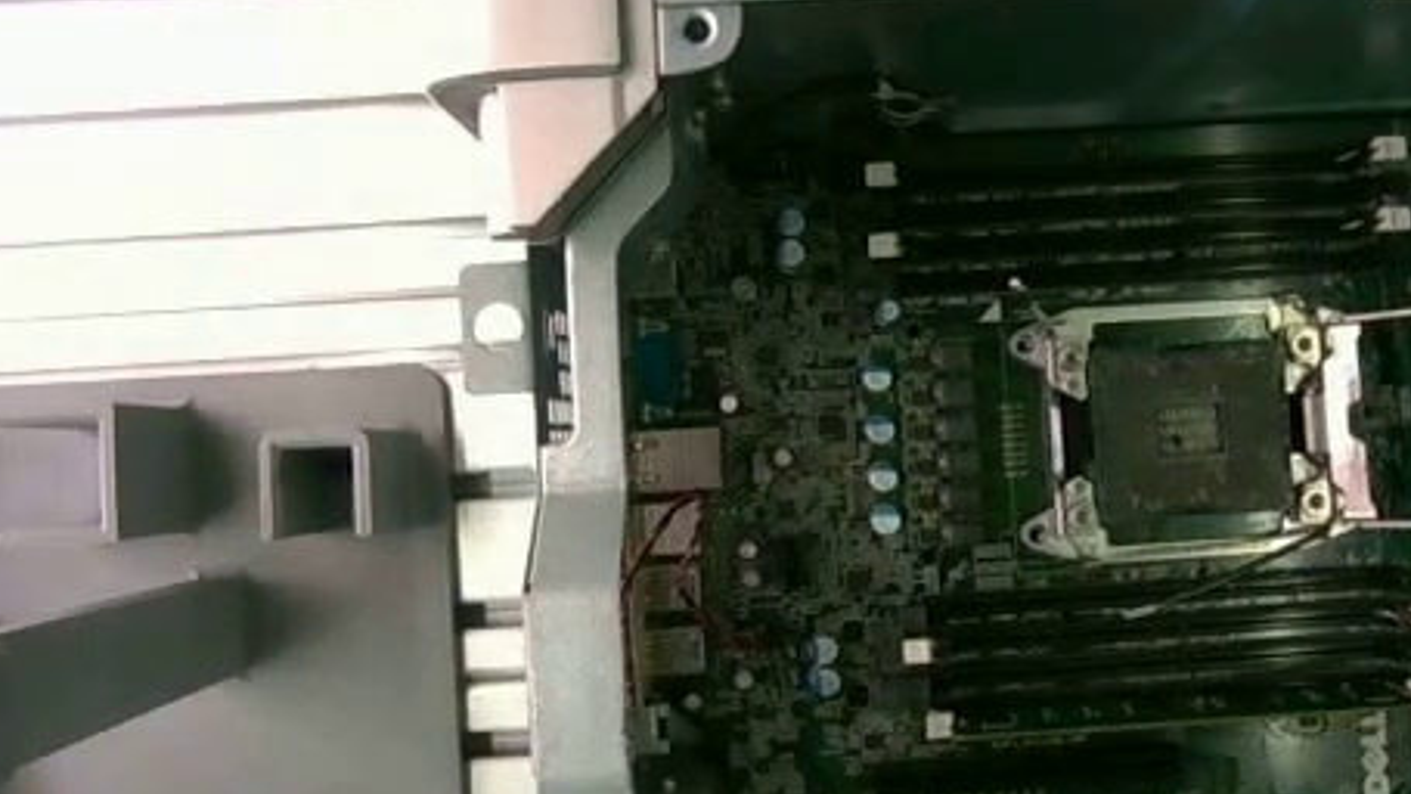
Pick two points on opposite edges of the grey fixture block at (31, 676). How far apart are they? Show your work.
True size ≈ 3.0 cm
Edge pixels: (20, 624), (48, 754)
Size in the image = √((48 - 20)² + (754 - 624)²) = 133 px
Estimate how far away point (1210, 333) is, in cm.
36.3
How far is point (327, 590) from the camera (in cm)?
37.3
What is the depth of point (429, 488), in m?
0.375
